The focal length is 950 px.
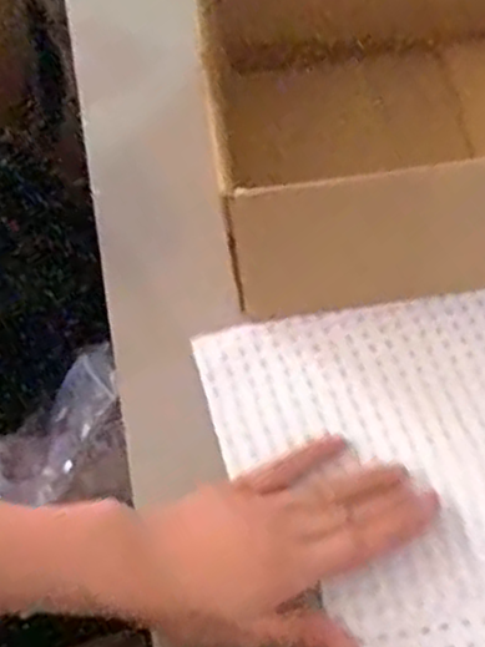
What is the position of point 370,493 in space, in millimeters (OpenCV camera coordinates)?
(76, 100, 560)

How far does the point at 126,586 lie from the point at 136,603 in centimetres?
1.1

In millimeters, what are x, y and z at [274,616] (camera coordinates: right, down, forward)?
(18, 156, 506)

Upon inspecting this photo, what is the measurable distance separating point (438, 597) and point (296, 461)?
0.369ft

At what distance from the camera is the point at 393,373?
0.60 meters

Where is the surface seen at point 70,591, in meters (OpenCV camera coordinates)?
(-0.087, 0.136, 0.488)

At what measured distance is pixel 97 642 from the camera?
493mm

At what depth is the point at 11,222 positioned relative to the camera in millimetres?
646

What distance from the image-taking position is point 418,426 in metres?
0.58

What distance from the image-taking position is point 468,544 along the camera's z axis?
0.54m

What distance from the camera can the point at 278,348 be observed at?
0.62 meters

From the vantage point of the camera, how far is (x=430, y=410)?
0.59m

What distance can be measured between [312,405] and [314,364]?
0.097 feet

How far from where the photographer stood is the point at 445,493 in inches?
22.09

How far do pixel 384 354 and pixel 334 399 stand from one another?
4.5 cm

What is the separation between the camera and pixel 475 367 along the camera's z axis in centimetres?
60.0
